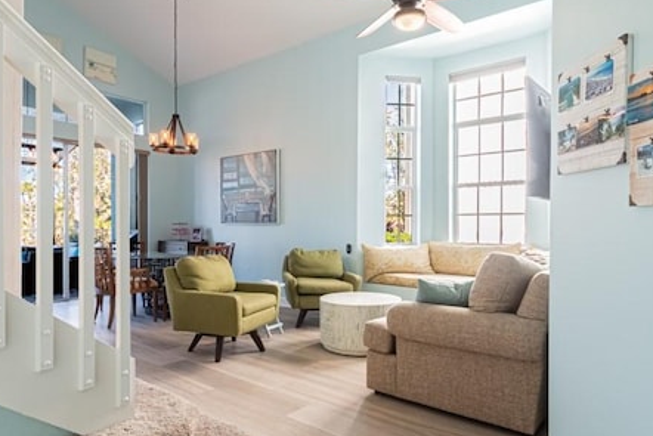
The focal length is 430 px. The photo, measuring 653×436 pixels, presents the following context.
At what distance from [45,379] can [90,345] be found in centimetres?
15

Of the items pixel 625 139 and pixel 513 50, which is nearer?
pixel 625 139

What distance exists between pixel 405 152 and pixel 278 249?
237 centimetres

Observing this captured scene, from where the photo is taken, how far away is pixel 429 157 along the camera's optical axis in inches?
235

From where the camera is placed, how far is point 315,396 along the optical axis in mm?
2877

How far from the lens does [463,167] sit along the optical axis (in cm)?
580

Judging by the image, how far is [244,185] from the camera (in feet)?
23.0

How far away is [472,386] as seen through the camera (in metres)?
2.39

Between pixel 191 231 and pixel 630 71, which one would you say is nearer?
pixel 630 71

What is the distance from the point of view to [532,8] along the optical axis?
4430 millimetres

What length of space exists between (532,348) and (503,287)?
0.37 m

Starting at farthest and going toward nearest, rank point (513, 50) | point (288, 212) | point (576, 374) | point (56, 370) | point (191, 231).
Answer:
point (191, 231) → point (288, 212) → point (513, 50) → point (576, 374) → point (56, 370)

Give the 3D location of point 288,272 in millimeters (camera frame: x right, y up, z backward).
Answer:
(-436, -667, -5205)

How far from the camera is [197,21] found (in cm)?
631

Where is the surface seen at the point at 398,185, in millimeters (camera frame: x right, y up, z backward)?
(1015, 443, -5951)

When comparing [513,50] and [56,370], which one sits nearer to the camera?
[56,370]

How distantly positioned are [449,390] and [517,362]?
453 mm

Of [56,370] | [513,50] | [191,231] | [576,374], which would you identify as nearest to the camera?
[56,370]

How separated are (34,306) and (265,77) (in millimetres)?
6000

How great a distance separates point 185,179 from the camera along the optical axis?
7.97 metres

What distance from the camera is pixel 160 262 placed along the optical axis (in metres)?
5.83

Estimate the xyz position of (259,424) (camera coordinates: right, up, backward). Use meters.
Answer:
(-0.38, -1.21, -2.49)

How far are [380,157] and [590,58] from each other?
4.05 m
